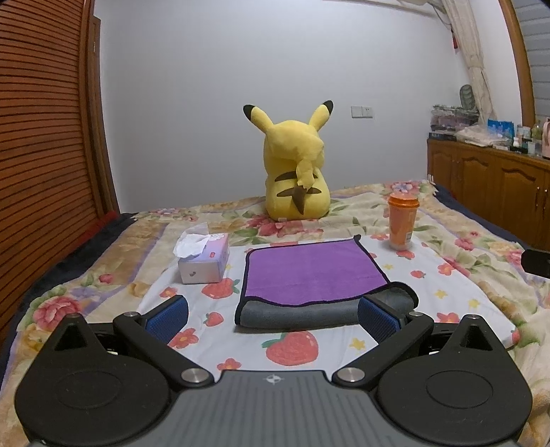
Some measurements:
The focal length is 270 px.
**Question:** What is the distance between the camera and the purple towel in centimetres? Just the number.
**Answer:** 56.6

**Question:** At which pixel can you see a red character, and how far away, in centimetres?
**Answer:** Not in frame.

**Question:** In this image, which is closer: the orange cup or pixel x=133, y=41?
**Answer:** orange cup

